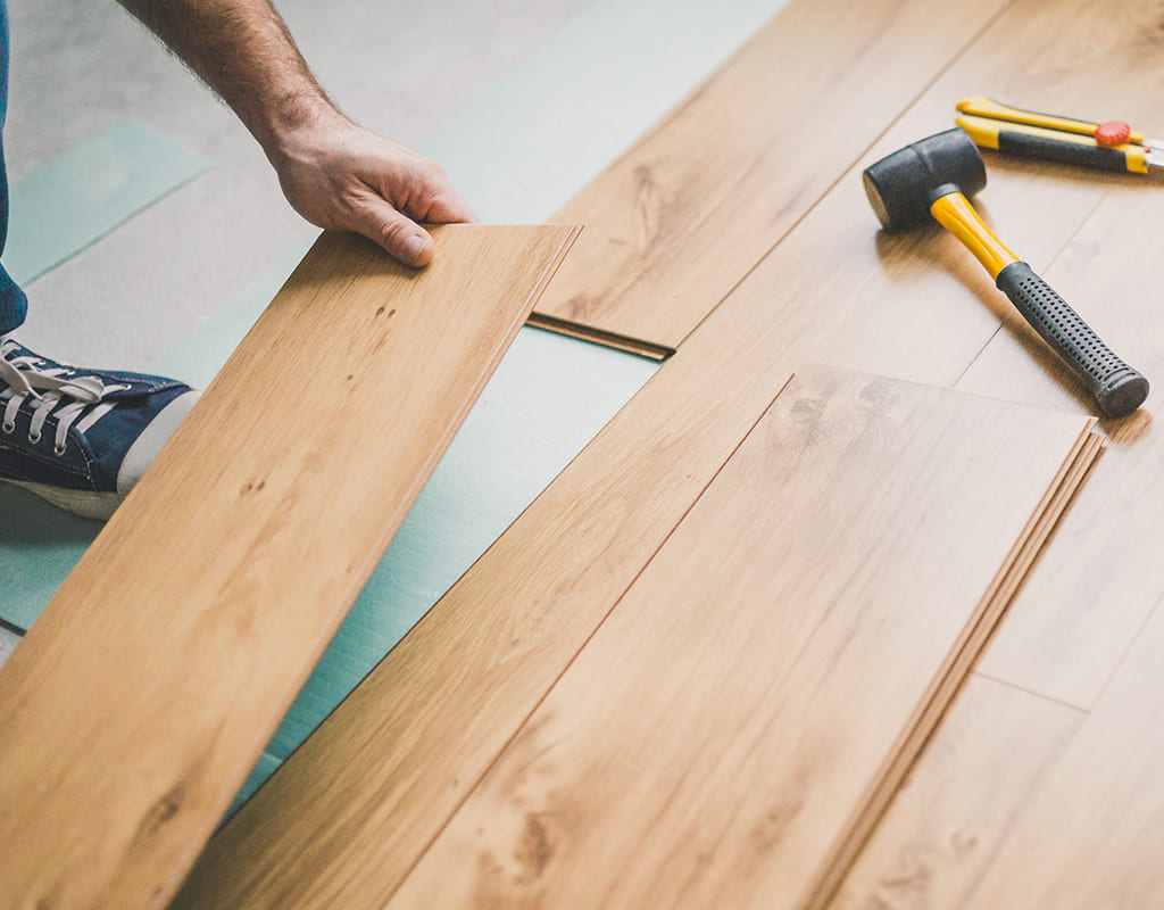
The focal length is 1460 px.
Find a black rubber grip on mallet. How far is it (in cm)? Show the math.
Location: (1074, 340)
Opposite edges: (1005, 269), (1136, 407)
Apparent span = √((1136 - 1005)² + (407 - 269)²) = 190 px
Physical span ≈ 14.0 cm
Distance from the camera = focal length × physical span / apparent span = 1460 × 14.0 / 190 = 107.6 cm
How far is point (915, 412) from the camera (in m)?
1.071
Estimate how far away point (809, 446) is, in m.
1.077
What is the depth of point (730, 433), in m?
1.116
